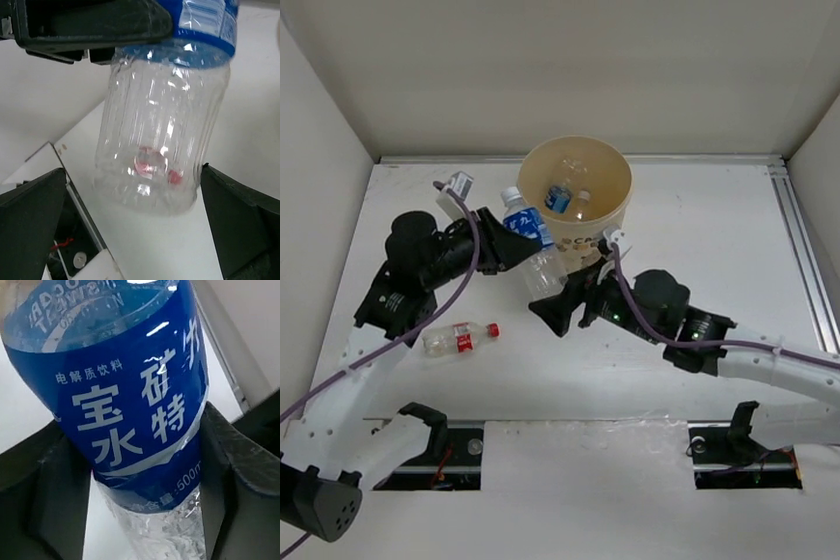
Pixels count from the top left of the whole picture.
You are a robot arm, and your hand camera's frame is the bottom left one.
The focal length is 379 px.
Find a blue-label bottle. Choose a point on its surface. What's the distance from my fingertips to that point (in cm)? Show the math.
Where the fingertips would meet: at (146, 406), depth ≈ 14.9 cm
Blue-label bottle: at (125, 370), depth ≈ 8.8 cm
Forward = object depth - fingertip depth = 8.8 - 14.9 = -6.1 cm
Right of the fingertips ≈ -0.3 cm
Down from the fingertips ≈ -1.5 cm
Straight-line distance = √(forward² + right² + down²) = √((-6.1)² + (-0.3)² + (-1.5)²) = 6.3 cm
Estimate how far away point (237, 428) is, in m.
0.24
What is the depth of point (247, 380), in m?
0.90
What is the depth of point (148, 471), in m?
0.11
